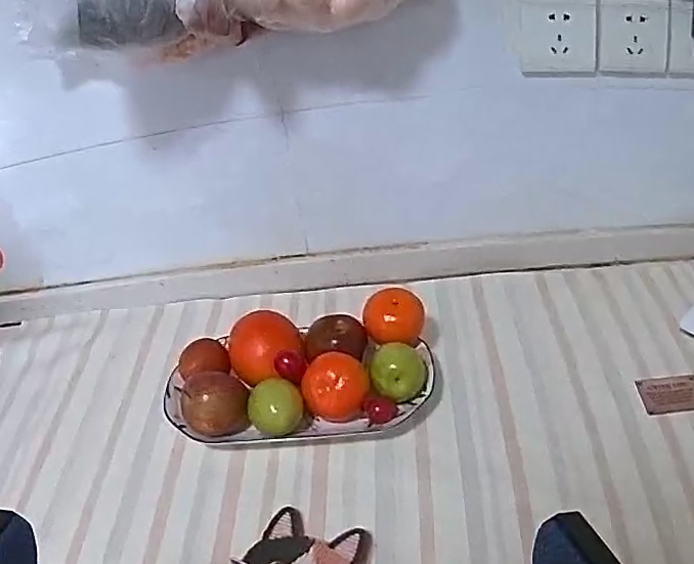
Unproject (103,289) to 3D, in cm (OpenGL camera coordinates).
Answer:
(-31.9, -0.6, -79.4)

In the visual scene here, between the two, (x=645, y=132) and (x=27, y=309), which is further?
(x=27, y=309)

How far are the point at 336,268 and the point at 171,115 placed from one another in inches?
10.66

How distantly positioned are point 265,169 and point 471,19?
285mm

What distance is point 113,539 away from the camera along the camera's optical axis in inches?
20.25

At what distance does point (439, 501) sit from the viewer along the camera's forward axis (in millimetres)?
521

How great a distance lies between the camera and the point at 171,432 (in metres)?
0.619

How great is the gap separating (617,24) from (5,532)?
699 millimetres

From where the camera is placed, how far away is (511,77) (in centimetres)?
64.8

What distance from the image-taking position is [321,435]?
584 millimetres

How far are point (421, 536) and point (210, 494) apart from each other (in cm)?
19.8

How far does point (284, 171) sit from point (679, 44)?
482 millimetres

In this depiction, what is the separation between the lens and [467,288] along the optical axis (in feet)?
2.498

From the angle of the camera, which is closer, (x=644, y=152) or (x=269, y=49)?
(x=269, y=49)

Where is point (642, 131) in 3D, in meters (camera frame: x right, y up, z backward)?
(0.351, 0.182, -0.679)

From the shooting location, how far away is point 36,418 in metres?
0.656

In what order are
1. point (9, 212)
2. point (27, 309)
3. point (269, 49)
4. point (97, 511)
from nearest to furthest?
point (97, 511), point (269, 49), point (9, 212), point (27, 309)

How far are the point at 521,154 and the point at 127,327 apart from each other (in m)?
0.528

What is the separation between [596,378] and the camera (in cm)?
61.7

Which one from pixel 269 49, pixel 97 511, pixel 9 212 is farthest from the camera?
pixel 9 212

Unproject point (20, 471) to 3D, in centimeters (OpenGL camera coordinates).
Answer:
(-34.6, -19.9, -59.0)

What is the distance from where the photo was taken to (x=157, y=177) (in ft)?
2.340

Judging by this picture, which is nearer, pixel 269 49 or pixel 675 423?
pixel 675 423
